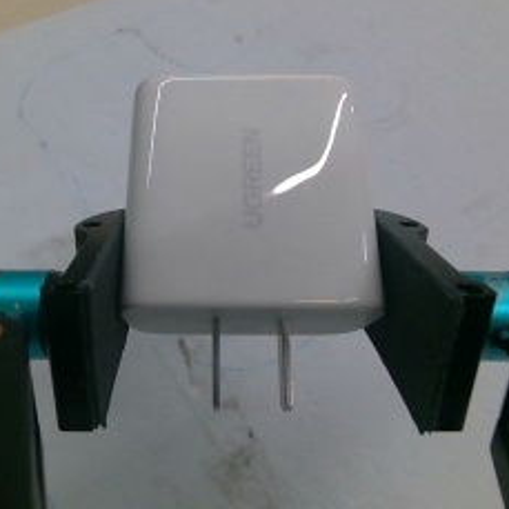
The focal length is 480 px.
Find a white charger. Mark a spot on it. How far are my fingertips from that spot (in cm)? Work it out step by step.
Where the fingertips would meet: at (243, 274), depth ≈ 11.4 cm
White charger: at (252, 254), depth ≈ 9.0 cm
Ahead = object depth − fingertip depth = 9.0 − 11.4 = -2.4 cm
Right of the fingertips ≈ 0.0 cm
Down from the fingertips ≈ -0.5 cm
Distance = √(ahead² + right² + down²) = √((-2.4)² + 0.0² + (-0.5)²) = 2.5 cm
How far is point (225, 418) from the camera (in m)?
0.154
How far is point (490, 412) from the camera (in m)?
0.156
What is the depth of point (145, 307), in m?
0.089
